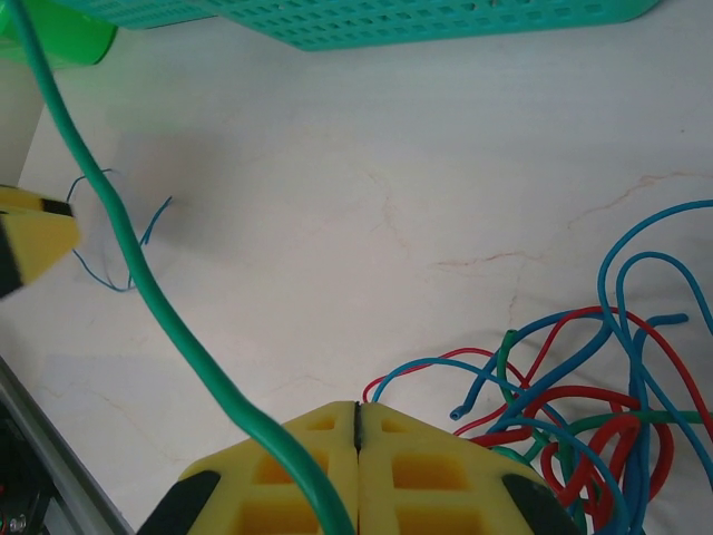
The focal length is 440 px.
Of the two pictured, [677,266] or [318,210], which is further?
[318,210]

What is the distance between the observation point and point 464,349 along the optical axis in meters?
0.180

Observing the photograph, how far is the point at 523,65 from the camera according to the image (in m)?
0.190

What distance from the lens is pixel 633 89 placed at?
0.163m

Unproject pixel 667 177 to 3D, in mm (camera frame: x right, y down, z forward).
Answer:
(109, -31, 151)

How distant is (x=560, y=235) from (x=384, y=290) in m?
0.080

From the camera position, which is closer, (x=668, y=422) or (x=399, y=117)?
(x=668, y=422)

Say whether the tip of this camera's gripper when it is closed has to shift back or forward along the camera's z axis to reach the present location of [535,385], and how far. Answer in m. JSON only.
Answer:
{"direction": "forward", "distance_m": 0.052}

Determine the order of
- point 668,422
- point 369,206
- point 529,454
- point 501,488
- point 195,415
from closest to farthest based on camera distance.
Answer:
point 501,488
point 668,422
point 529,454
point 369,206
point 195,415

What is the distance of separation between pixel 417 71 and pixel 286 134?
0.299 feet

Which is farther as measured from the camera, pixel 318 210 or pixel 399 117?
pixel 318 210

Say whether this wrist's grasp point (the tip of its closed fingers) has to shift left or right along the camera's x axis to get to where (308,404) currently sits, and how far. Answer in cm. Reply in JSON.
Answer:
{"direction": "left", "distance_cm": 2.5}

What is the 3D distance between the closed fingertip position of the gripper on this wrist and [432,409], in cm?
9.8

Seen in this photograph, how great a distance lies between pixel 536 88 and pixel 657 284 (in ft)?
0.309

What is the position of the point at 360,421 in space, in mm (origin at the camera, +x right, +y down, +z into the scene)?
(1, 28, 80)

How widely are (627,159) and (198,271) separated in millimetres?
252

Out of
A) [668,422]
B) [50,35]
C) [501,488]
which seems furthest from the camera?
[50,35]

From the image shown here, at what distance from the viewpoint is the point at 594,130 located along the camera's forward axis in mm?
168

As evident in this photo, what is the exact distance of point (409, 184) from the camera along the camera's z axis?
213 mm

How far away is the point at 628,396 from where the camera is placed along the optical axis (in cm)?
13.8

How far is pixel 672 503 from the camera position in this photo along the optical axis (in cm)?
13.3

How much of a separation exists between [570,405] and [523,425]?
1.01 inches

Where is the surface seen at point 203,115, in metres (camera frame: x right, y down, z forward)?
(-0.116, -0.117, 0.336)

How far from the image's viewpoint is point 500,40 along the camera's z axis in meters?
0.199

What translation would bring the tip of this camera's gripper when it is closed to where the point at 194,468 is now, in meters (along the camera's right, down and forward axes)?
(-0.025, -0.004, -0.029)

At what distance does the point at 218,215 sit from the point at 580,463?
0.822ft

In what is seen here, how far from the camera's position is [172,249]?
1.060 ft
